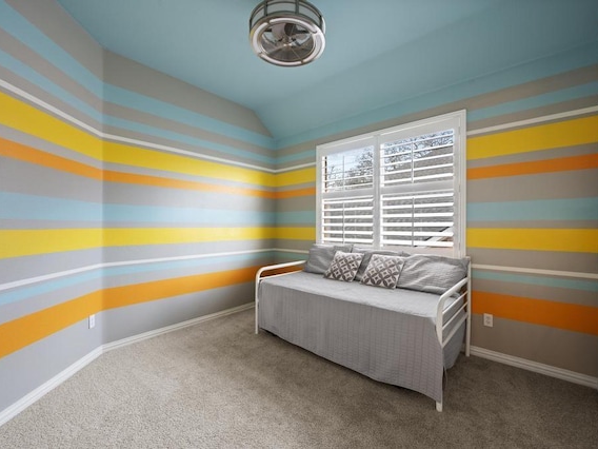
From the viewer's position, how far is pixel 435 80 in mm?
2554

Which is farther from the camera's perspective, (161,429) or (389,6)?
(389,6)

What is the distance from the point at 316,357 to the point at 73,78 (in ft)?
10.2

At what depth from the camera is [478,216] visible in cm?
239

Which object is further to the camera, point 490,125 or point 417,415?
point 490,125

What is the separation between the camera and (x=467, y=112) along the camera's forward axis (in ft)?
8.06

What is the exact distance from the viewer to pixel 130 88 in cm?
265

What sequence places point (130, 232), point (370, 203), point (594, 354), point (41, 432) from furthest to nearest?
point (370, 203) > point (130, 232) > point (594, 354) > point (41, 432)

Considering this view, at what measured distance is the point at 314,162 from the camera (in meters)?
3.67

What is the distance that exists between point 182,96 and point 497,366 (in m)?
4.10

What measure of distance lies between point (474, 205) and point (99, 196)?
3433 millimetres

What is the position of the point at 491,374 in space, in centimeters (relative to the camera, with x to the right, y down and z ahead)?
(152, 118, 206)

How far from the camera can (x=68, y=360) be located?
2099 mm

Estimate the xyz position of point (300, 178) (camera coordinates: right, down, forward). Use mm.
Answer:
(28, -664, 3824)

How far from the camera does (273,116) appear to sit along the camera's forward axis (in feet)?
12.2

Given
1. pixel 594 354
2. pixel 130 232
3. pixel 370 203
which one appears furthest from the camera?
pixel 370 203

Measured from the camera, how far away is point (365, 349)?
6.65ft

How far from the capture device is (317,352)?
2330 mm

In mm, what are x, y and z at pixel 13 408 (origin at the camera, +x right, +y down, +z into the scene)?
(-1780, 1146, 1660)

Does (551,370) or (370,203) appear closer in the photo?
(551,370)

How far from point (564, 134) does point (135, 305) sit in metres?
4.06

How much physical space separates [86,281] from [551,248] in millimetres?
3835

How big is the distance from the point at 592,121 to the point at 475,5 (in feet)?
3.97
